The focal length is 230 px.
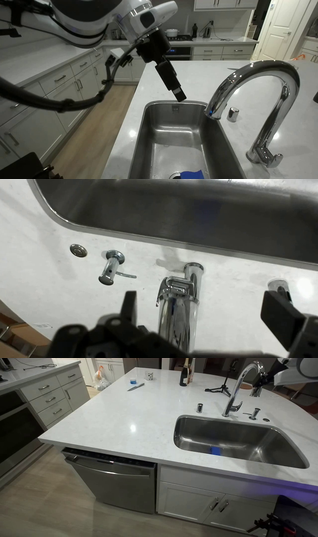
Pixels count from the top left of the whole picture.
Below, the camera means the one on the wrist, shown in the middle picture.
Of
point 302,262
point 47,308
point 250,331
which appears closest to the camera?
point 302,262

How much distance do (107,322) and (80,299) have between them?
30.36 inches

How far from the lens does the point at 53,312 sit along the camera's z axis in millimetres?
969

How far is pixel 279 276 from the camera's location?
576mm

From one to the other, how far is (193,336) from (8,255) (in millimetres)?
675

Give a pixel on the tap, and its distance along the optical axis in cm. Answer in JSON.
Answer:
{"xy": [177, 321], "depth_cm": 25.3}

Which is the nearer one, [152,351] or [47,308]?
[152,351]

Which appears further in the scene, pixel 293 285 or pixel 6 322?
pixel 6 322

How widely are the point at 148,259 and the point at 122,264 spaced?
0.082 metres

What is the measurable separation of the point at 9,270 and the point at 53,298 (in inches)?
6.92

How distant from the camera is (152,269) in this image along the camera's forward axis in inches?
25.08

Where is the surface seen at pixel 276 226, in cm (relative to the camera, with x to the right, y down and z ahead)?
(30.1, -10.6, 60.3)

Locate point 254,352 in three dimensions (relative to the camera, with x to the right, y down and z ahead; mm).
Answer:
(380, 332, 921)

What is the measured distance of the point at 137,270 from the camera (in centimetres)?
65.3

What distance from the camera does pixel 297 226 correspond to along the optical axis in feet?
1.993

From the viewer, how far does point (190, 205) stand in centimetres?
63.2

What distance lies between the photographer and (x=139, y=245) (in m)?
0.577

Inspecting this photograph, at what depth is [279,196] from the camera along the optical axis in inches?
25.17
